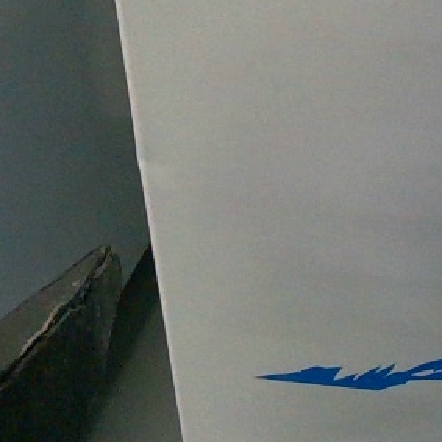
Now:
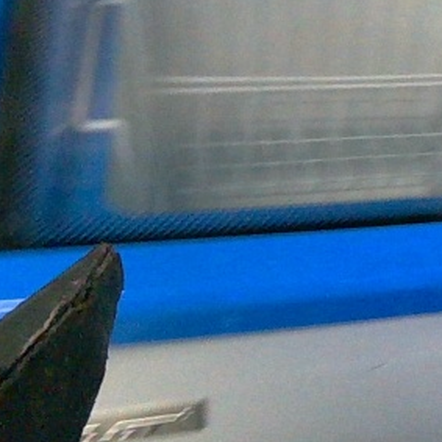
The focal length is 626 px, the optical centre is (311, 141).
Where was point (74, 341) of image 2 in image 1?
on the gripper
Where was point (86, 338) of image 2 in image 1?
on the gripper
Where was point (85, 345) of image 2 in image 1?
on the gripper
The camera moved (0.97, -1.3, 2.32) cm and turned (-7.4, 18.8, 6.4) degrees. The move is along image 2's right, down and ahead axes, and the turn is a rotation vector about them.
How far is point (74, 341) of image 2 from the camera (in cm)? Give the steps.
Same point in image 1: it moves with the camera, so can't triangulate
Estimated depth ≈ 8.3 cm
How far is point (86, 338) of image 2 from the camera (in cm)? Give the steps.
Same point in image 1: it moves with the camera, so can't triangulate
Estimated depth ≈ 8.7 cm
